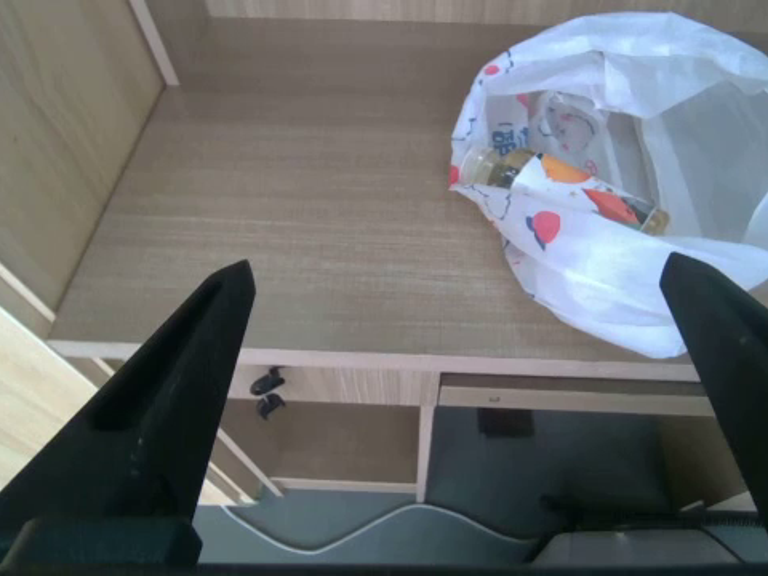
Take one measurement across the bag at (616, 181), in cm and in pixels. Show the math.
Real size ≈ 26.0 cm
Opposite edges: (512, 270), (764, 55)
Size in the image = √((764 − 512)² + (270 − 55)²) = 331 px
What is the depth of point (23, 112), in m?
0.385
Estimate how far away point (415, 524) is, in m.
1.009
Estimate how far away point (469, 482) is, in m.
1.050
